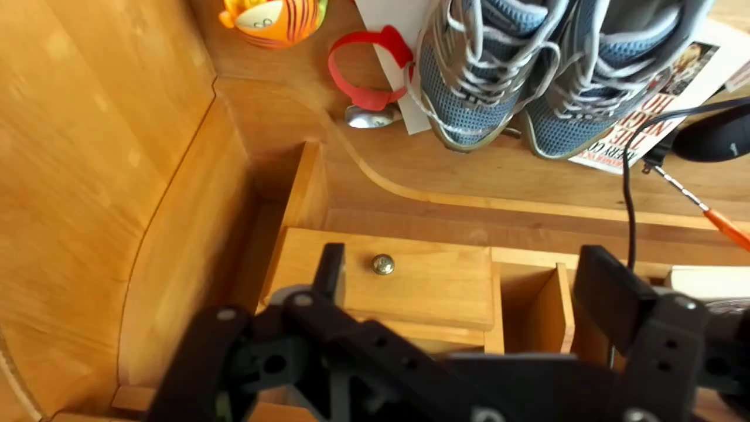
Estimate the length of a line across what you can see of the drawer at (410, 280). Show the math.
Actual size ≈ 20.4 cm
Edges: (275, 267), (491, 289)
Size in pixels = √((491 − 275)² + (289 − 267)²) = 217 px
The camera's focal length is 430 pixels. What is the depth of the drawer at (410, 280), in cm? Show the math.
Depth = focal length × actual size / size in pixels = 430 × 20.4 / 217 = 40.4 cm
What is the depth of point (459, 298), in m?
0.394
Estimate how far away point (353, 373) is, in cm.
9.1
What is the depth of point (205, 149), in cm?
46.2
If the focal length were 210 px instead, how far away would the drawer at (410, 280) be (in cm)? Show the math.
Depth = focal length × actual size / size in pixels = 210 × 20.4 / 217 = 19.7 cm
